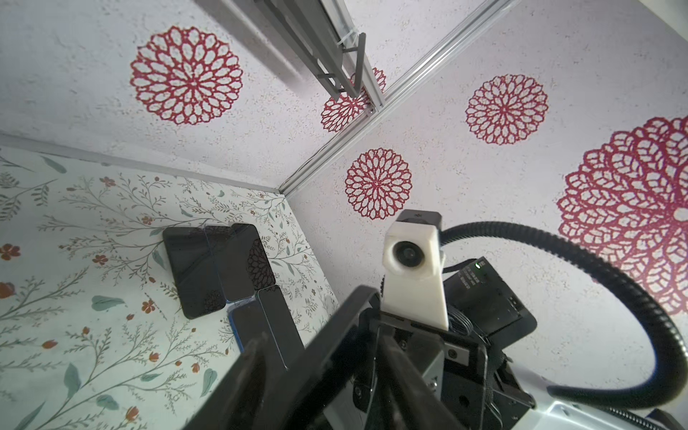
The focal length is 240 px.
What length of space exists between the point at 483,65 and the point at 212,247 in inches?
29.76

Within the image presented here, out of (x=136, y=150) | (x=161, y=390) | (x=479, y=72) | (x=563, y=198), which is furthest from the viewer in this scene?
(x=479, y=72)

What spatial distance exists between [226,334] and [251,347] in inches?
13.60

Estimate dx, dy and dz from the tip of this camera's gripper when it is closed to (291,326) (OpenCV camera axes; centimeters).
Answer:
(-7.3, 16.7, 39.8)

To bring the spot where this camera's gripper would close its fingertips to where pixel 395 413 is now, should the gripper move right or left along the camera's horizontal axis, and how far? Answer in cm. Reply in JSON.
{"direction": "right", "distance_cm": 2.1}

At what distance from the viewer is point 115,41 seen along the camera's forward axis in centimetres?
30.6

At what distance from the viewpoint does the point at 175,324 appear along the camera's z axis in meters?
0.326

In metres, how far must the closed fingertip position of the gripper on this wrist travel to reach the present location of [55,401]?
0.294

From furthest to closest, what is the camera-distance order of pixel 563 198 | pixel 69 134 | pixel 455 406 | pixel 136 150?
pixel 563 198 > pixel 136 150 > pixel 69 134 > pixel 455 406

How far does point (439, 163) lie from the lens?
2.183ft

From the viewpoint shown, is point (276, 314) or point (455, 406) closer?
point (455, 406)

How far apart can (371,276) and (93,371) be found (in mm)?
634

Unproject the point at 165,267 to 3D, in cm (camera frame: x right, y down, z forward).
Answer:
(-24.1, 7.5, 35.8)

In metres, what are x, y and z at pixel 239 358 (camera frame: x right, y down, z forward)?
(-0.029, 0.045, 0.079)

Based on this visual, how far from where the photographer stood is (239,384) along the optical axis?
68mm

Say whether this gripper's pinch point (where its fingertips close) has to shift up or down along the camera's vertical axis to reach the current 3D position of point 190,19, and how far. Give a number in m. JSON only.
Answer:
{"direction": "up", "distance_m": 0.300}

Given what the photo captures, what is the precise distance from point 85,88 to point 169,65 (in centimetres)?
11.0

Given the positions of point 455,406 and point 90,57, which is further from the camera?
point 90,57

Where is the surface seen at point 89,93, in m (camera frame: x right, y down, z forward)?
(-0.333, -0.157, 0.336)

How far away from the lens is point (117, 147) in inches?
16.35

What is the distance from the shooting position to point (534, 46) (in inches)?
22.36

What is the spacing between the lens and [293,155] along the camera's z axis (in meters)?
0.740

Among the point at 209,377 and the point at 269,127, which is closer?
the point at 209,377

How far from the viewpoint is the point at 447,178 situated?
65.8 centimetres

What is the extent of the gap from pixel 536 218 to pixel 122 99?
85.7cm

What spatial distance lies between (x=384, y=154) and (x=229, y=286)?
0.541 metres

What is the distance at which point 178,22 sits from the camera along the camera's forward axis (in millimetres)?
325
